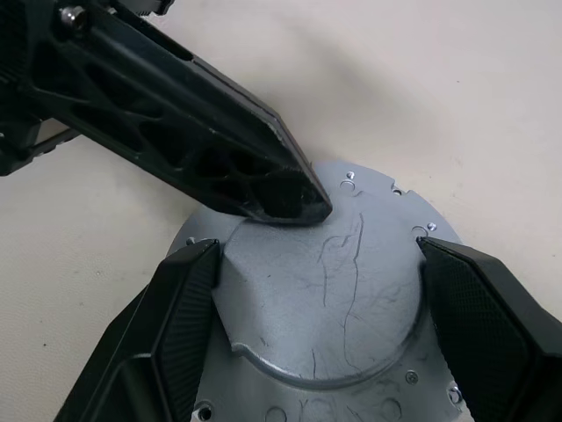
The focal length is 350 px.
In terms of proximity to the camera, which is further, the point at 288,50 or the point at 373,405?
the point at 288,50

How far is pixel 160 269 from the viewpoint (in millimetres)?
75

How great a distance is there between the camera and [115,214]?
13.6 centimetres

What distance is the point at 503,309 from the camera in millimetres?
63

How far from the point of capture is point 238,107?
7.8 cm

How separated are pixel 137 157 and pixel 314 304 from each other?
0.184 ft

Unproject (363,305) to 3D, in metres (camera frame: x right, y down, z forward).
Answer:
(0.022, 0.024, 0.088)

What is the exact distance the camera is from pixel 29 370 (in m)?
0.107

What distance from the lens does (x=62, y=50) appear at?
0.067m

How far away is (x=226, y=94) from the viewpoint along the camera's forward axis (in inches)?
3.03

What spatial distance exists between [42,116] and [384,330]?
0.094m

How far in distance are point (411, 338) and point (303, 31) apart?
0.628 feet

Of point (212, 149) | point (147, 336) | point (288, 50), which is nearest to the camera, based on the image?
point (147, 336)

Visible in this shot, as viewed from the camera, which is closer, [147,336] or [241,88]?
[147,336]

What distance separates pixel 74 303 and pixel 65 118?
0.071 meters

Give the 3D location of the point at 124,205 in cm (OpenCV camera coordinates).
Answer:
(-6.2, -0.3, 13.8)

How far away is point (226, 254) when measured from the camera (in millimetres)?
96

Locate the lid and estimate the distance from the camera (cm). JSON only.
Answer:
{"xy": [351, 308], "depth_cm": 8.8}
